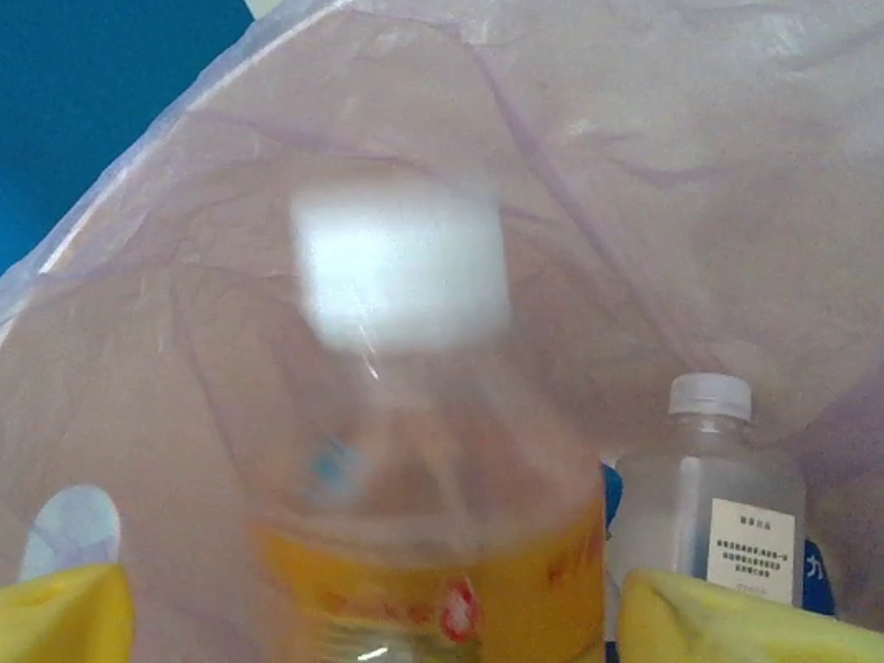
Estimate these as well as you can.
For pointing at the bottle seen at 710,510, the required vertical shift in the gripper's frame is down.
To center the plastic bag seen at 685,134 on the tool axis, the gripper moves 85 millimetres right and 50 millimetres up.
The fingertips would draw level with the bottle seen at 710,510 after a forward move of 111 millimetres.
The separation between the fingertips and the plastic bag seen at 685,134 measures 155 millimetres.
